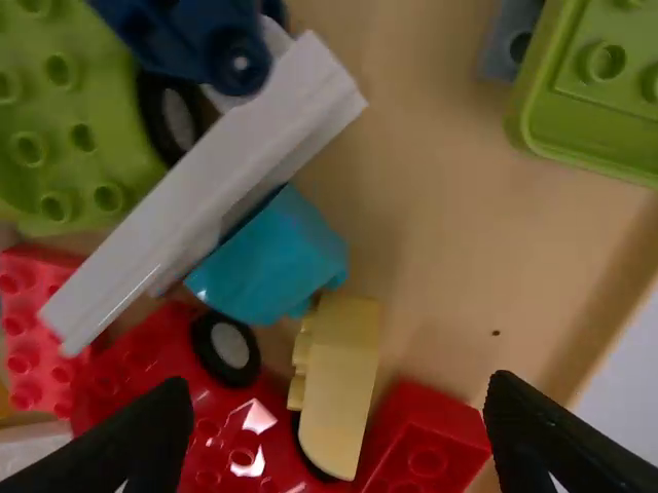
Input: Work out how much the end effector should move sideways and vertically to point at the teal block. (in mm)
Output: Left by 18 millimeters, up by 24 millimeters
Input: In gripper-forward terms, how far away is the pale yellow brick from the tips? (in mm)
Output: 13 millimeters
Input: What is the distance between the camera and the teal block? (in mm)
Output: 106 millimeters
